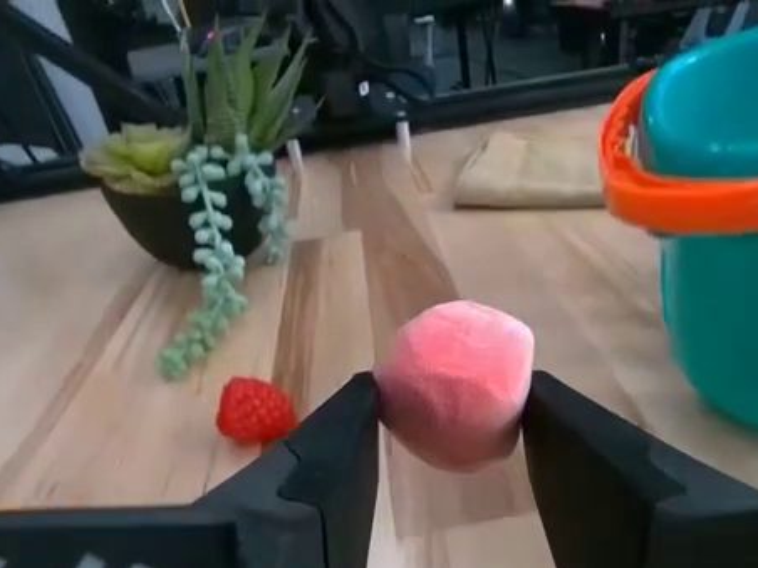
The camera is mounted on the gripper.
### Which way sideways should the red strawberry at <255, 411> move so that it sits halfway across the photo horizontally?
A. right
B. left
A.

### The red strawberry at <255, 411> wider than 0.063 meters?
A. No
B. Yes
A.

